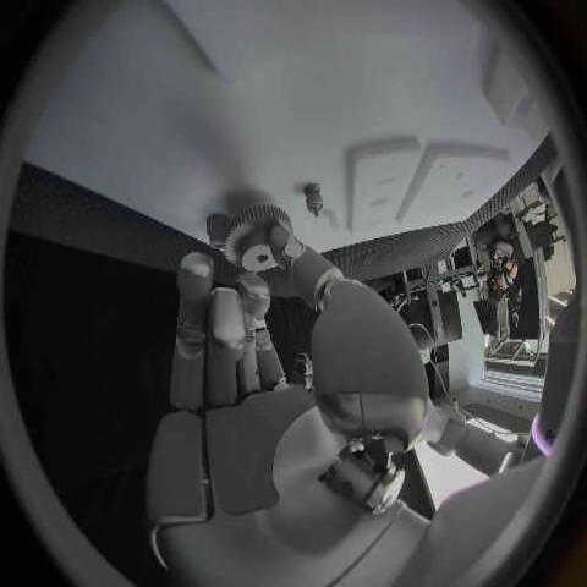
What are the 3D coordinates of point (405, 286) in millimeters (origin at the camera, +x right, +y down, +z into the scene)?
(803, -34, 967)

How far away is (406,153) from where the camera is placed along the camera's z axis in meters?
0.080

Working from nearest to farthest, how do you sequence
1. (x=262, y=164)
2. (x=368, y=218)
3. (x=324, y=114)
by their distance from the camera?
(x=324, y=114) → (x=262, y=164) → (x=368, y=218)

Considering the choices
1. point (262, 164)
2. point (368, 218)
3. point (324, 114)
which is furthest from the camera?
point (368, 218)

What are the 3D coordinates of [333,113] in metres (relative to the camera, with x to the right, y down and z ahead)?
(0.024, -0.077, 0.066)

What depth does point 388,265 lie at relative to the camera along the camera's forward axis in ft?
1.418

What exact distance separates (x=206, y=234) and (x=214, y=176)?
0.073m

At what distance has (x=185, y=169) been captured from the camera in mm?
82

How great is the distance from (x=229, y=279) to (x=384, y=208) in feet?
0.962

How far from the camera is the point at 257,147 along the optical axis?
8.3 cm

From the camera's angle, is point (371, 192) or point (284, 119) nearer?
point (284, 119)

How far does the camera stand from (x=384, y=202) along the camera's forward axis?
0.445 feet

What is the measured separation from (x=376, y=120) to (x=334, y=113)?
2.6cm

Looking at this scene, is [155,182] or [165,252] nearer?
[155,182]

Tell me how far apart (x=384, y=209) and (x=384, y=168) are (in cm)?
6.3

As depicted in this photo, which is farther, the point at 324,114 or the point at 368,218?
the point at 368,218

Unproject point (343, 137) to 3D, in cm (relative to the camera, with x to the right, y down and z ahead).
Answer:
(3.3, -7.6, 8.1)

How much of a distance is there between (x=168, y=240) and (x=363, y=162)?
7.82 inches

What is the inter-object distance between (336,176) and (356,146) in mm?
28

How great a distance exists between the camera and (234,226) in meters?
0.113

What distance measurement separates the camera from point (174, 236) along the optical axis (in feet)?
0.493

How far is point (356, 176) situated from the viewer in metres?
0.104

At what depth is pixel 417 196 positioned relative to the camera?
124 millimetres
